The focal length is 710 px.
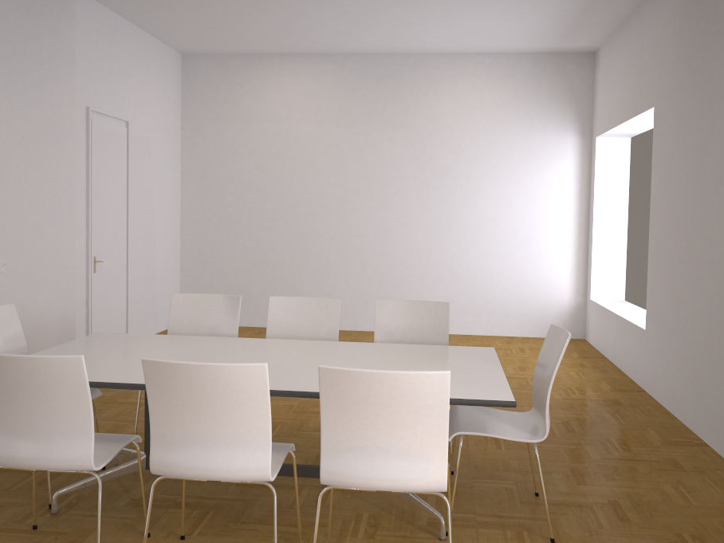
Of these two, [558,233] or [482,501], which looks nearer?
[482,501]

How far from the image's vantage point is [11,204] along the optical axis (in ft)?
17.5

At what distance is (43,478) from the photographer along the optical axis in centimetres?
392

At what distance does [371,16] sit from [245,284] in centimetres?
380

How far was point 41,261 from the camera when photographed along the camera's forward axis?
578 centimetres

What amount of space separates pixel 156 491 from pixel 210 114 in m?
6.24

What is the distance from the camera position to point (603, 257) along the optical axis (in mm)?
8417

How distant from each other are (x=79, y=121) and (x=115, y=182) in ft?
2.83

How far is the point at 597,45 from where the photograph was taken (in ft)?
26.6

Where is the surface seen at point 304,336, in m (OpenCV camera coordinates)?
(-0.37, 0.42, 4.59)

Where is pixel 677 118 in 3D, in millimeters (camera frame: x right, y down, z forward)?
(2438, -1183, 5410)

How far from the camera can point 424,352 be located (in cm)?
392

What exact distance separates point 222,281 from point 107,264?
2.16 metres

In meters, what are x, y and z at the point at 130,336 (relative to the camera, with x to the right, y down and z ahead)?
(-1.38, 0.38, 4.24)

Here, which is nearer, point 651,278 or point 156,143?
point 651,278

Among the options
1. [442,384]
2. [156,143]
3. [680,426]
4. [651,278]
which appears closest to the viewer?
[442,384]

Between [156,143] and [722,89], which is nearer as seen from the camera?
[722,89]

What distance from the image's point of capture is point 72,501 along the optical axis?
3.60 m

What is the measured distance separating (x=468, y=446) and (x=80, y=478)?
2.32 meters

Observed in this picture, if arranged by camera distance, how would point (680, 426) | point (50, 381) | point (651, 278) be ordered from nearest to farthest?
point (50, 381), point (680, 426), point (651, 278)

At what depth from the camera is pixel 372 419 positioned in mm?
2577

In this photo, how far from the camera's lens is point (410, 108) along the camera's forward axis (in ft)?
28.8

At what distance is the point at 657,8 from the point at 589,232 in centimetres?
317
